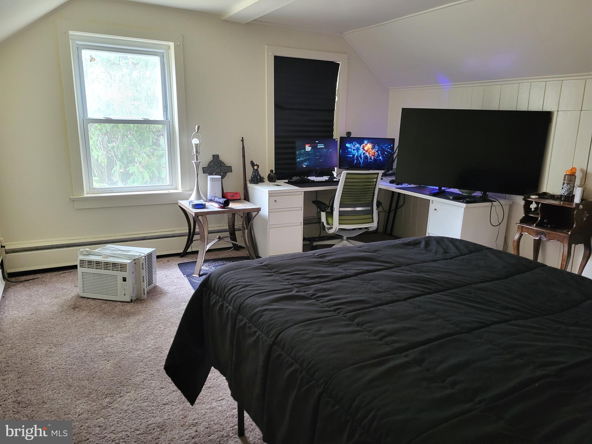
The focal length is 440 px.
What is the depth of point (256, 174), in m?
5.171
